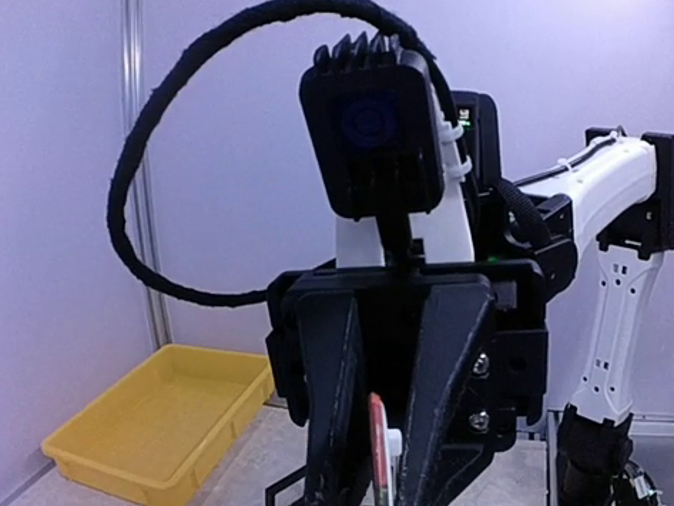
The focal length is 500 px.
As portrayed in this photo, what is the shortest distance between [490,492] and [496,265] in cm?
53.7

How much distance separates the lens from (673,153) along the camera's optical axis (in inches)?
14.78

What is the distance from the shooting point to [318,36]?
722 millimetres

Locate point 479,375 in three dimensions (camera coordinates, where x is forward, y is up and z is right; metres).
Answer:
(0.163, -0.042, 0.048)

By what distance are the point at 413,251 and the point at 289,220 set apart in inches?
25.67

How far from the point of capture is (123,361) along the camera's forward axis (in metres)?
0.867

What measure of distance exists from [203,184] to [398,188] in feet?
2.508

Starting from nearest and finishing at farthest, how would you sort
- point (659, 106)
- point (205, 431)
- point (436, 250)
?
point (436, 250)
point (659, 106)
point (205, 431)

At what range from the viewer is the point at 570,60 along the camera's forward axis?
611 millimetres

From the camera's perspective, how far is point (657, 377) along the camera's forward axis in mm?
671

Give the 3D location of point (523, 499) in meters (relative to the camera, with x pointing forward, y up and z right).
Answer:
(0.562, -0.316, 0.236)

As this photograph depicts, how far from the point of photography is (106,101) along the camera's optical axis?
79.9 centimetres

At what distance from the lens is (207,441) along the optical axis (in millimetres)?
641

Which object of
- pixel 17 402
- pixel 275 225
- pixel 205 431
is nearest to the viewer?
pixel 17 402

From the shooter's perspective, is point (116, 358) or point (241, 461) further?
point (116, 358)

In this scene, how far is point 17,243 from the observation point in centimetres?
64.1

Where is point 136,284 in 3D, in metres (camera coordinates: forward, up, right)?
(0.906, -0.056, -0.382)

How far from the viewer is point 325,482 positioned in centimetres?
11.2

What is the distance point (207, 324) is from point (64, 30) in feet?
1.926

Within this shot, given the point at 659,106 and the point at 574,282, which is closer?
the point at 659,106

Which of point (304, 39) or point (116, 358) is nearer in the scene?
point (304, 39)

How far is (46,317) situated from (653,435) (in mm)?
963

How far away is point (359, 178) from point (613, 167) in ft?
0.918
